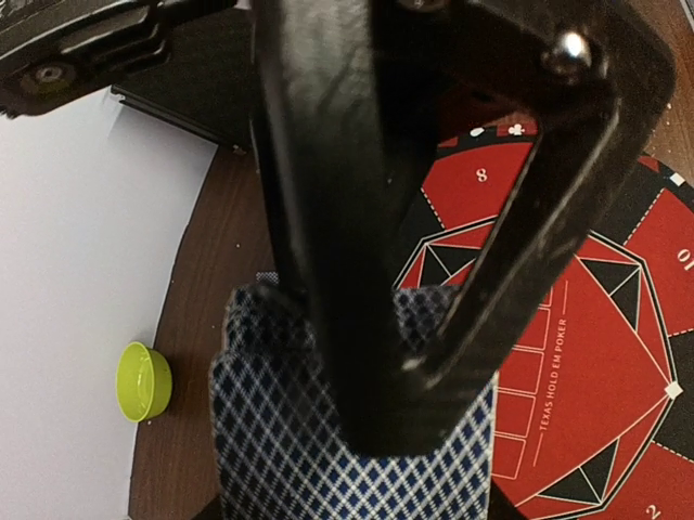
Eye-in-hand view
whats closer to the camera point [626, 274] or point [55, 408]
point [626, 274]

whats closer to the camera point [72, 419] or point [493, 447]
point [493, 447]

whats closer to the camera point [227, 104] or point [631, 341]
point [631, 341]

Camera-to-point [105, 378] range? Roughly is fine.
440 mm

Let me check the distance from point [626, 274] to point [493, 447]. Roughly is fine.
184 mm

